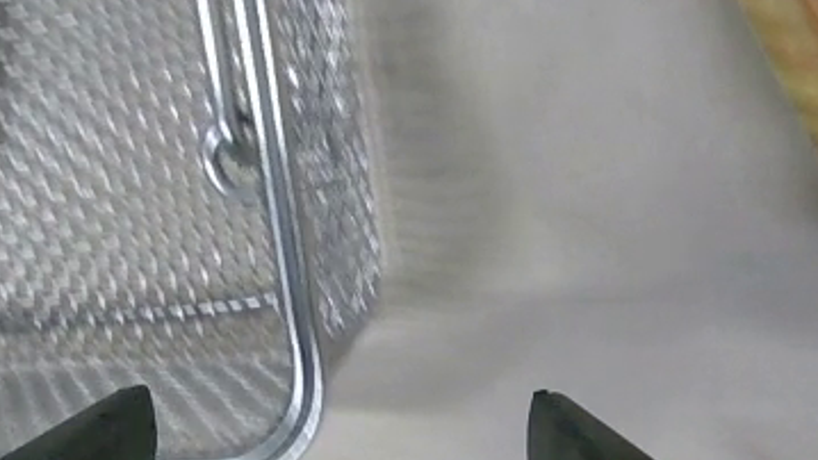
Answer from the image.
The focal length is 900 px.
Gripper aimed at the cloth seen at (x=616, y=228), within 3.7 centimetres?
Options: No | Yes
No
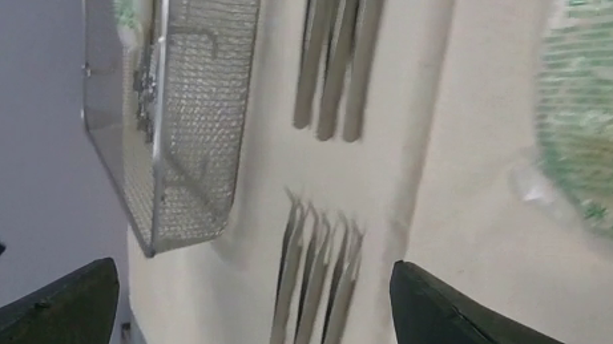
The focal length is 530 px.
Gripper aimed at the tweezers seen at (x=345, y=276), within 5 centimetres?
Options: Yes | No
No
